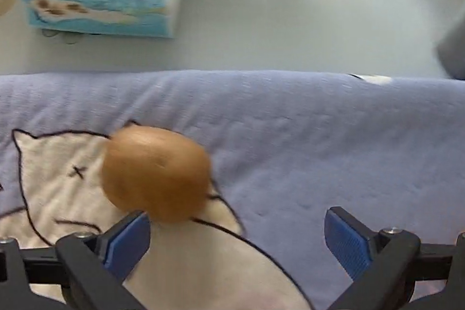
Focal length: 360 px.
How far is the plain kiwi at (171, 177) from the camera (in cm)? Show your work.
Actual size: about 6.4 cm
Opposite edges: (101, 163), (211, 185)
Size in pixels = sqrt((211 - 101)^2 + (185 - 163)^2) = 112 px
Distance = focal length * actual size / size in pixels = 360 * 6.4 / 112 = 20.6 cm
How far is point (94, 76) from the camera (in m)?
0.25
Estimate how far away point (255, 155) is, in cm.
24.6
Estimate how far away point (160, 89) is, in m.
0.25
